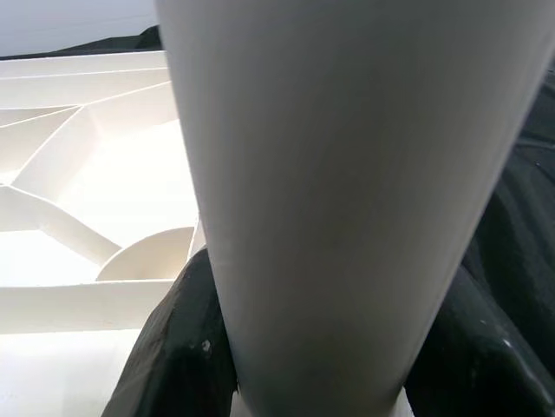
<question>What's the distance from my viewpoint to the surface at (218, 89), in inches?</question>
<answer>1.8 in</answer>
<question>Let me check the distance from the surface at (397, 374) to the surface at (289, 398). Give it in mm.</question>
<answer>20 mm</answer>
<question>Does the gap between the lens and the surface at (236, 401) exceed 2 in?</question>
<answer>yes</answer>
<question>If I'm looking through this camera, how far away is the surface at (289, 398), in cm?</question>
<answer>6.3 cm</answer>
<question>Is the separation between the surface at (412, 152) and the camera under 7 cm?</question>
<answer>yes</answer>
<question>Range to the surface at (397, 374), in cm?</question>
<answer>6.1 cm</answer>
